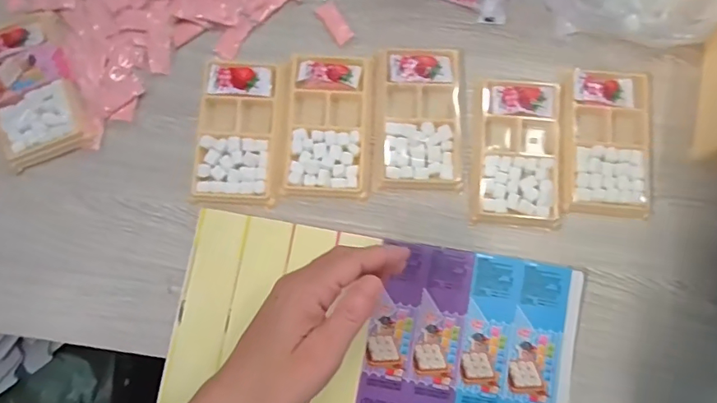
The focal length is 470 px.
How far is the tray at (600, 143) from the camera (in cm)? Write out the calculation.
Edge pixels: (604, 70), (604, 215)
True size ~ 12.9 cm
Apparent size = 215 - 70 = 145 px
Distance from the camera = focal length * true size / apparent size = 470 * 12.9 / 145 = 41.8 cm
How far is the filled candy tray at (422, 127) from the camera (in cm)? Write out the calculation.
Edge pixels: (418, 48), (417, 189)
True size ~ 12.6 cm
Apparent size = sqrt((418 - 417)**2 + (189 - 48)**2) = 141 px
Distance from the camera = focal length * true size / apparent size = 470 * 12.6 / 141 = 42.0 cm
